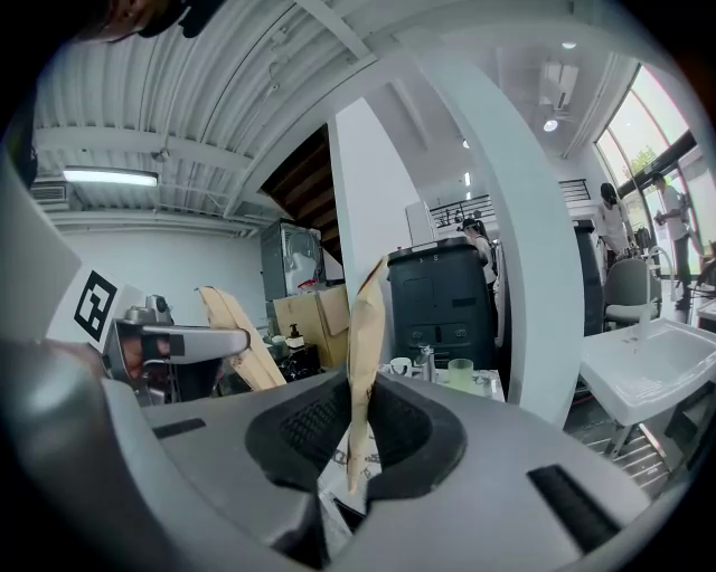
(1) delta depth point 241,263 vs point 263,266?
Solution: Relative to the camera, point 241,263 is deeper than point 263,266 by 114 centimeters.
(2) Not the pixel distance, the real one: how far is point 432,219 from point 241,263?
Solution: A string stretched from point 432,219 to point 241,263 would measure 353 centimeters.
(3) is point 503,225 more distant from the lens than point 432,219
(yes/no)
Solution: no
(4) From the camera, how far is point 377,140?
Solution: The distance from the camera to point 377,140 comes out to 180 centimeters.
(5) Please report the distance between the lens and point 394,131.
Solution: The depth of point 394,131 is 334 centimeters.
